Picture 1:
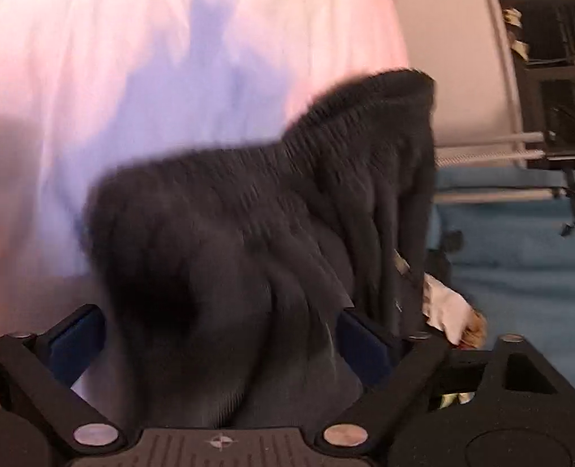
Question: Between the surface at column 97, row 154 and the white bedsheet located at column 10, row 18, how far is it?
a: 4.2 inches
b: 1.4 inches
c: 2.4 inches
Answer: c: 2.4 inches

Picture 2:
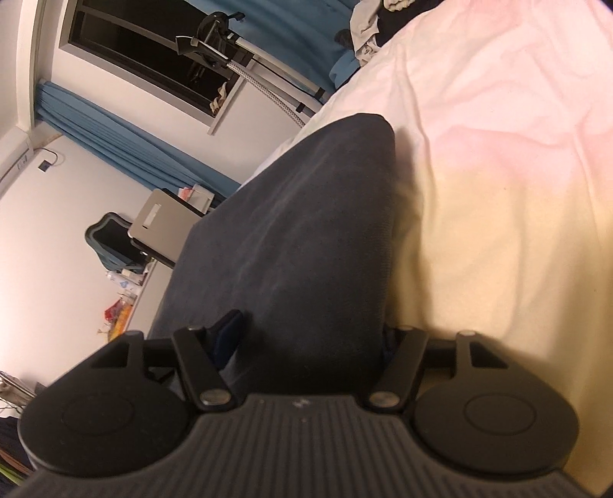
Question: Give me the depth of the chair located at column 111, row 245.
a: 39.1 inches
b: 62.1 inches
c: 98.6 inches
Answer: b: 62.1 inches

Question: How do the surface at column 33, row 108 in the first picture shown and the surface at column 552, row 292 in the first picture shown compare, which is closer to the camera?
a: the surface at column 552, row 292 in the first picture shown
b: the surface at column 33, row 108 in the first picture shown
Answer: b: the surface at column 33, row 108 in the first picture shown

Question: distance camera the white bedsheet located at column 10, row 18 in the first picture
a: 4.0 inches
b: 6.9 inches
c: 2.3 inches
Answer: a: 4.0 inches

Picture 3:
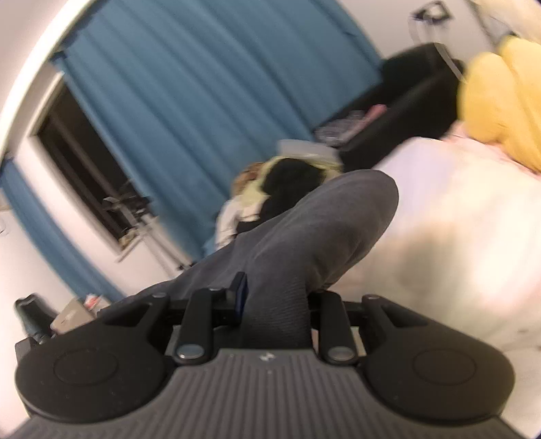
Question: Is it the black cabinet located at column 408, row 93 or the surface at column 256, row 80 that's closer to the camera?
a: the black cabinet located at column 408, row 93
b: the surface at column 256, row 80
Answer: a: the black cabinet located at column 408, row 93

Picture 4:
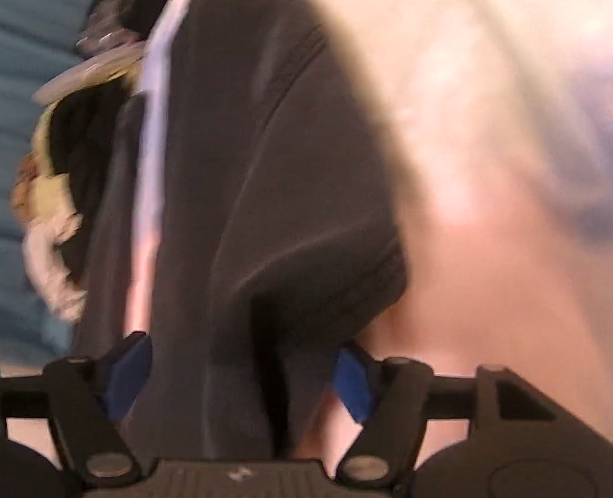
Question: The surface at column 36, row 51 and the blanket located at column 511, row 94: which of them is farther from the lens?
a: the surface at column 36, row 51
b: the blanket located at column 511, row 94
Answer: a: the surface at column 36, row 51

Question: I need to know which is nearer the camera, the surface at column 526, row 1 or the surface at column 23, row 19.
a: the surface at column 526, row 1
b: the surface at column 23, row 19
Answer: a: the surface at column 526, row 1

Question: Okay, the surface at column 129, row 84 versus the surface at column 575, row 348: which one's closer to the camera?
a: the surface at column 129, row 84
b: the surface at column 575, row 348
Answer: b: the surface at column 575, row 348

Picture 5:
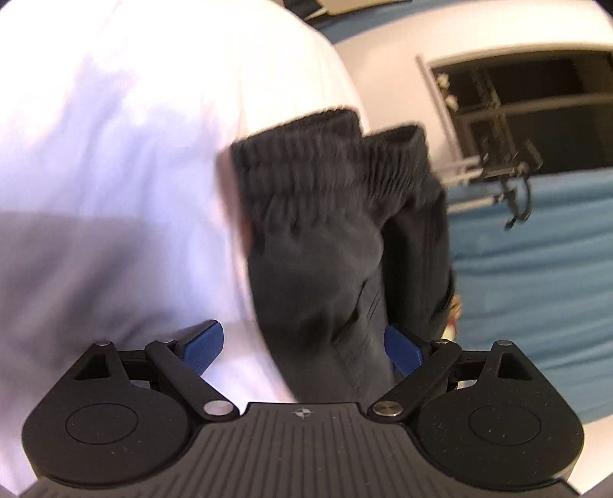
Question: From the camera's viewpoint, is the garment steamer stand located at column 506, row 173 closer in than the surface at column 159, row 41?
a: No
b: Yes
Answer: a: No

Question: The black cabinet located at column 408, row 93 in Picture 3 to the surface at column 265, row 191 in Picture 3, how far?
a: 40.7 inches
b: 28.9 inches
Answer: b: 28.9 inches

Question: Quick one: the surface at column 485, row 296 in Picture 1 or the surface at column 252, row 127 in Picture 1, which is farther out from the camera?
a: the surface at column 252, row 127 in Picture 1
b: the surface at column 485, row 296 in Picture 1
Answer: b: the surface at column 485, row 296 in Picture 1

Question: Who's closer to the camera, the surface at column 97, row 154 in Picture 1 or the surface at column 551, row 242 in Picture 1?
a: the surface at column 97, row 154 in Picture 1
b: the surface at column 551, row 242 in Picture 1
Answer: a: the surface at column 97, row 154 in Picture 1

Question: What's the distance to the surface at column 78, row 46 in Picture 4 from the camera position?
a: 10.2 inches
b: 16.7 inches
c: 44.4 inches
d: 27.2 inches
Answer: c: 44.4 inches

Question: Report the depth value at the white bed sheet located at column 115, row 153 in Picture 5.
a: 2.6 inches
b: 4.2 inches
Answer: b: 4.2 inches

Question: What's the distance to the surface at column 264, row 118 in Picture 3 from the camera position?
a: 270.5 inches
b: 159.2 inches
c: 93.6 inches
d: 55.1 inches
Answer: d: 55.1 inches

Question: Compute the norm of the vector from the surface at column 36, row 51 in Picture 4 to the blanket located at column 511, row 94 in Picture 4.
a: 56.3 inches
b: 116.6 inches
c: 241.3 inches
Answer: a: 56.3 inches

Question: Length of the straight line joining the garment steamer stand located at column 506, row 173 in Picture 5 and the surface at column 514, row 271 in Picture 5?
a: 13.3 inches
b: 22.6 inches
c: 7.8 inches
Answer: b: 22.6 inches

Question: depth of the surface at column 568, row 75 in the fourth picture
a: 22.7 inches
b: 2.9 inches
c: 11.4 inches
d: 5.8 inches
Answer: d: 5.8 inches

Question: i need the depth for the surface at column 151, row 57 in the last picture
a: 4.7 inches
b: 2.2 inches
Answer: a: 4.7 inches

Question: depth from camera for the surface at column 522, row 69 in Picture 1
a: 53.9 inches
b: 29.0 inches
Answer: a: 53.9 inches

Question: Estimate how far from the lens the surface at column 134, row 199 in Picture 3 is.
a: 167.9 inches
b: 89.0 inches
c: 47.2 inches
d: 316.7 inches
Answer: c: 47.2 inches

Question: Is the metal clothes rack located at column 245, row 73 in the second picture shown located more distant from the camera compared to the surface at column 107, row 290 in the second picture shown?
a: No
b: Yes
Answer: a: No

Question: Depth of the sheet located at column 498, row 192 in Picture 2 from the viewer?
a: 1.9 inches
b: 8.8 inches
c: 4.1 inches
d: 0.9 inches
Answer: c: 4.1 inches

